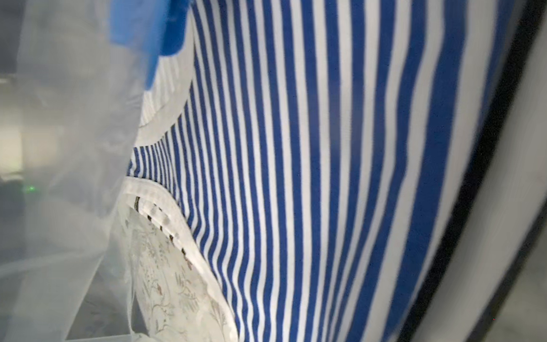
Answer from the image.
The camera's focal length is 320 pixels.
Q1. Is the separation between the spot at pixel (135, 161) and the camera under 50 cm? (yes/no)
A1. Yes

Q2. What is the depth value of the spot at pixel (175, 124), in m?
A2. 0.193

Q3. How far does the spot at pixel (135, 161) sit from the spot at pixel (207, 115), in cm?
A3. 13.4

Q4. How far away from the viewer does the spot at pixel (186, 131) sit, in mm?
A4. 184

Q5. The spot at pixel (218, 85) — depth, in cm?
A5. 14.7

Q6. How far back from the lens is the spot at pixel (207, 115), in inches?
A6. 6.4

